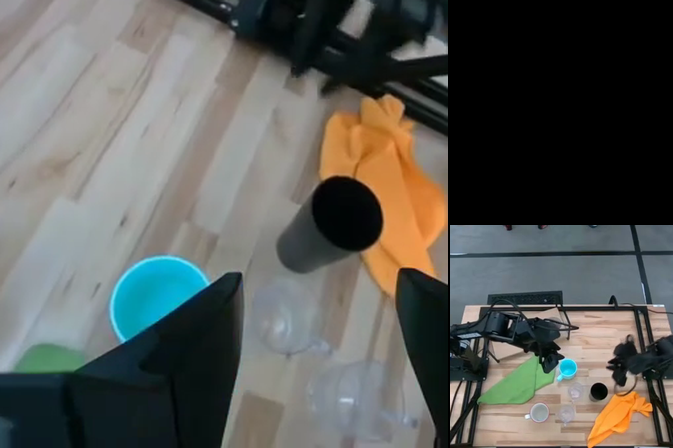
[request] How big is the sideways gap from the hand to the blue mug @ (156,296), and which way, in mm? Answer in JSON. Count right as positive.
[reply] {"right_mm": -133}
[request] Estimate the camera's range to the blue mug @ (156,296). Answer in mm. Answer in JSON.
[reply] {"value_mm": 425}
